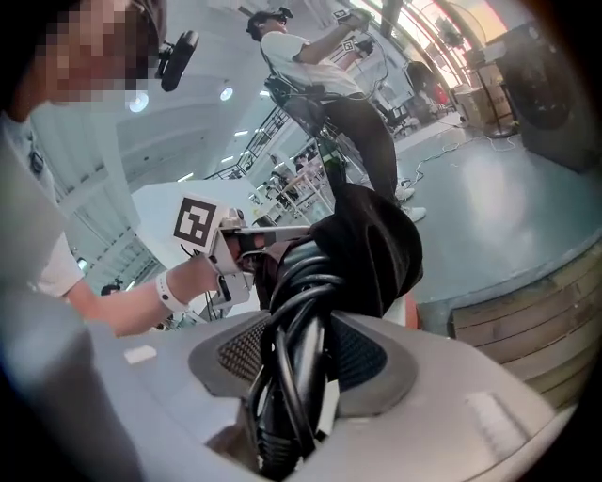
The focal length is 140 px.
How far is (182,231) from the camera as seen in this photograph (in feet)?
0.496

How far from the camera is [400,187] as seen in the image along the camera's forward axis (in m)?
1.181

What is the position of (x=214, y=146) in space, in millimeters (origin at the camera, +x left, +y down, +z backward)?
(4594, -5081, -6168)

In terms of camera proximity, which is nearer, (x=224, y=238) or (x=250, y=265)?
(x=224, y=238)

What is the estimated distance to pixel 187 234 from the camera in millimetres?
152

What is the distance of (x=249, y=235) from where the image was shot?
182 mm

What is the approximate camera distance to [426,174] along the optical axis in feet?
3.423

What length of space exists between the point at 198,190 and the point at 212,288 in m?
5.011

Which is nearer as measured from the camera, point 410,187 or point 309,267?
point 309,267

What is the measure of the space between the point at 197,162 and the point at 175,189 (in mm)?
4488

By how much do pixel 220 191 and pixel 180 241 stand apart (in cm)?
521.1

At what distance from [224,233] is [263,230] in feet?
0.171

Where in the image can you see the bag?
(376, 249)

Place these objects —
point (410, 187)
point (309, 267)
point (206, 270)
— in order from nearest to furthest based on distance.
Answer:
point (309, 267) → point (206, 270) → point (410, 187)

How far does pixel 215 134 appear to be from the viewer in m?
5.481

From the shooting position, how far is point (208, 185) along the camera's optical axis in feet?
13.461

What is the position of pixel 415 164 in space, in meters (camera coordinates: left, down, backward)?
(-1.394, -0.924, -1.321)

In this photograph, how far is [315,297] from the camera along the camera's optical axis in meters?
0.095
